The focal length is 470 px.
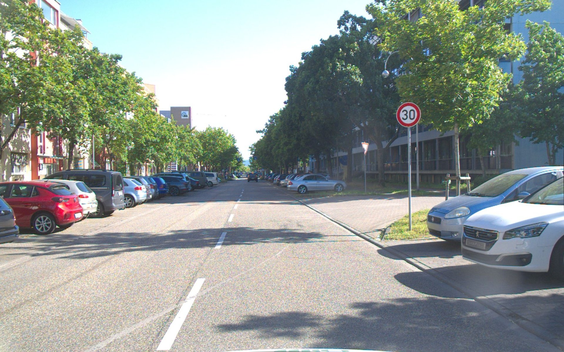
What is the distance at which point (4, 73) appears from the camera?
57.6 ft

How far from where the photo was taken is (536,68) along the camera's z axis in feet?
93.8

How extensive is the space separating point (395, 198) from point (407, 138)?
3139 cm

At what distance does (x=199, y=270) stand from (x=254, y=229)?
581cm

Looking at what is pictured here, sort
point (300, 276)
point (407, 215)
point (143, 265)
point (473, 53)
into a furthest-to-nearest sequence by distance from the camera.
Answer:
1. point (407, 215)
2. point (473, 53)
3. point (143, 265)
4. point (300, 276)

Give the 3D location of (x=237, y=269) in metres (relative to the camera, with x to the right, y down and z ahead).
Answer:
(-0.82, 1.54, 7.91)

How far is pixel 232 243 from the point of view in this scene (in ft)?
36.3

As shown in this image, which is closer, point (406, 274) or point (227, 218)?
point (406, 274)

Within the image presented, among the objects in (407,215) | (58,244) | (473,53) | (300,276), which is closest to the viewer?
(300,276)

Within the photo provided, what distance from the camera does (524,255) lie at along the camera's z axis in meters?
6.43

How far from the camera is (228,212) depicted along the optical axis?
19897mm

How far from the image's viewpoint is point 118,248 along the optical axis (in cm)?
1073

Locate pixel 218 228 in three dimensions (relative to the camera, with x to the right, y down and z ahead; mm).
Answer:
(-2035, 1572, 14260)

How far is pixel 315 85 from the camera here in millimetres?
31615

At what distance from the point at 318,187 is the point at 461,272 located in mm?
29487

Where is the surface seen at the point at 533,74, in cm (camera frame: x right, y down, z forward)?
(1447, -555, 2786)

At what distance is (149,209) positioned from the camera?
74.0 feet

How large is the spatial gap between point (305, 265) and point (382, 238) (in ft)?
12.1

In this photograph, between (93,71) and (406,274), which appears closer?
(406,274)

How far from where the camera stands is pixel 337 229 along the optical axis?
1385 cm

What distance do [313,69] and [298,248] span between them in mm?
24910

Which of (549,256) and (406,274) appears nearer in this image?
(549,256)

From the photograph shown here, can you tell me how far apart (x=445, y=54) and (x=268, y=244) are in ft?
22.9
